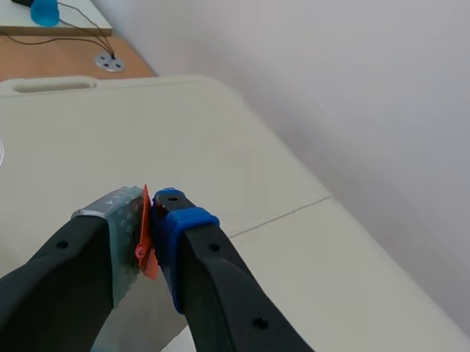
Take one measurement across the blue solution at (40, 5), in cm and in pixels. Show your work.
Physical size: about 6.2 cm
Edge pixels: (31, 5), (58, 5)
Size in pixels = 58 - 31 = 27 px
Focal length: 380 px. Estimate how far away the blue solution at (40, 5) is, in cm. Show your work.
Depth = focal length * physical size / size in pixels = 380 * 6.2 / 27 = 87.3 cm
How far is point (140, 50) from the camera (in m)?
0.997
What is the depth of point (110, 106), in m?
0.470
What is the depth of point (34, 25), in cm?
91.1
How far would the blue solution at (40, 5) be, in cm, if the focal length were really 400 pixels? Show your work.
Depth = focal length * physical size / size in pixels = 400 * 6.2 / 27 = 91.9 cm
